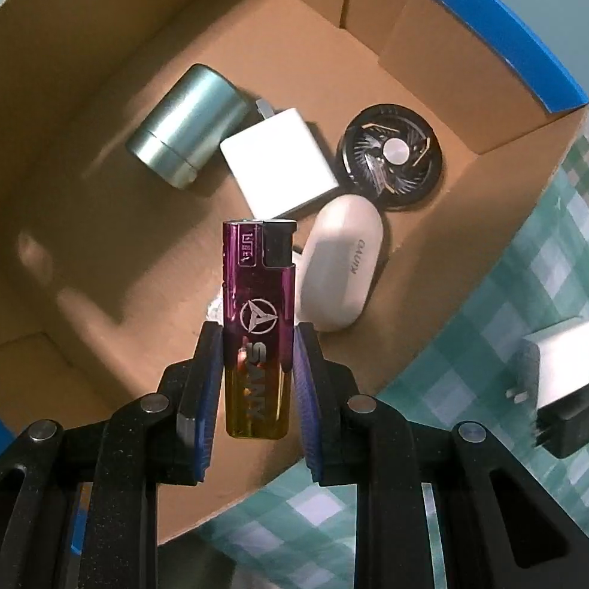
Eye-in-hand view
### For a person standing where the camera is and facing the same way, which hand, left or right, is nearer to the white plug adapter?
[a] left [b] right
[b] right

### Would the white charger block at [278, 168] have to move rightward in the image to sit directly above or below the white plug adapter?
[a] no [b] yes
[b] yes

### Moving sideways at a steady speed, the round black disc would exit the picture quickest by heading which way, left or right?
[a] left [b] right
[b] right

